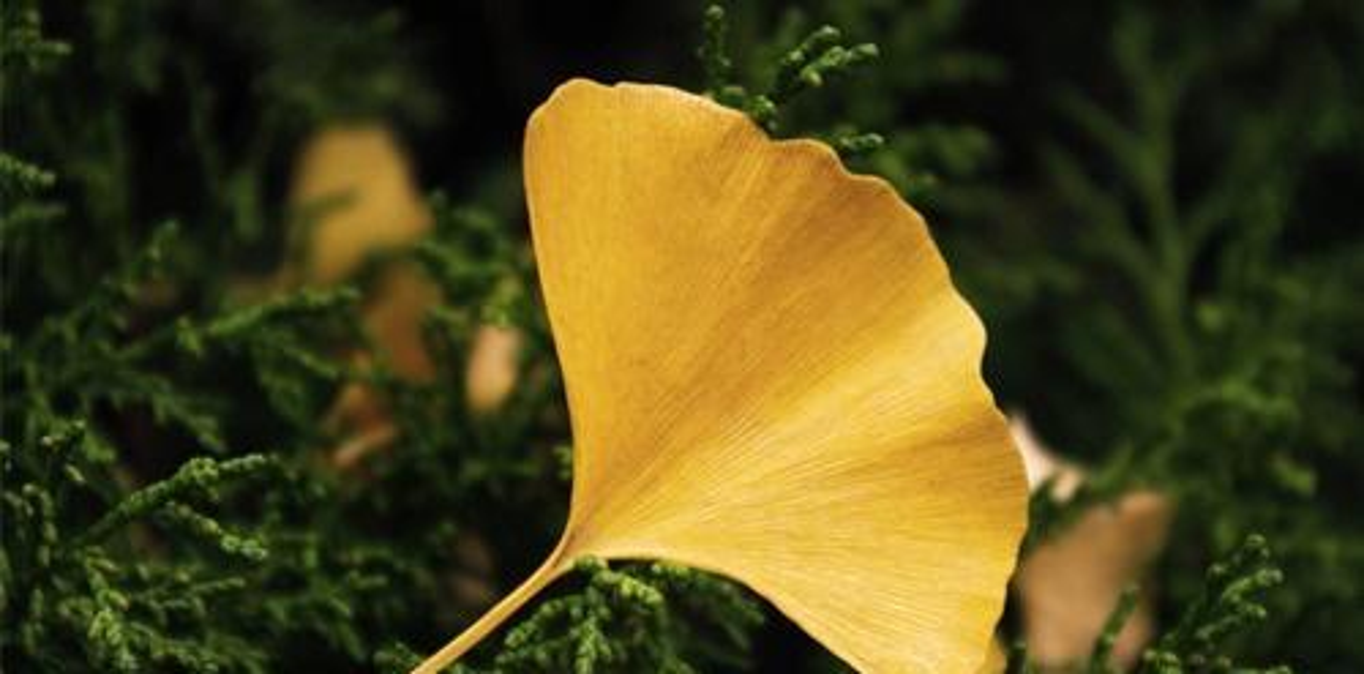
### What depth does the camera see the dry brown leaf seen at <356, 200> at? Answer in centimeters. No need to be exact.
41

